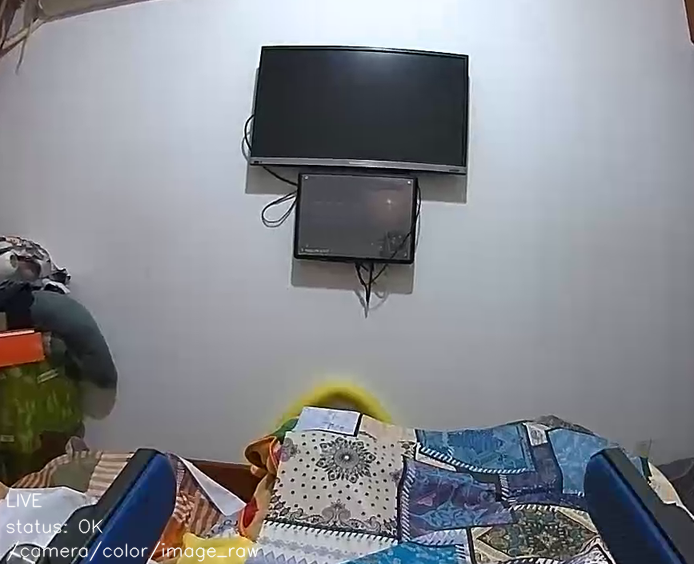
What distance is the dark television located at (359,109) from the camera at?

160.4 cm

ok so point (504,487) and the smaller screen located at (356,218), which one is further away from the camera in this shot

The smaller screen located at (356,218)

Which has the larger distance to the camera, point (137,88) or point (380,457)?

Point (137,88)

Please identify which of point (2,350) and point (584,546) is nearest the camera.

Point (584,546)

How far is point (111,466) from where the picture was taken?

108.4 cm

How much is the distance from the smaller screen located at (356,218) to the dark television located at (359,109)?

37.8 cm

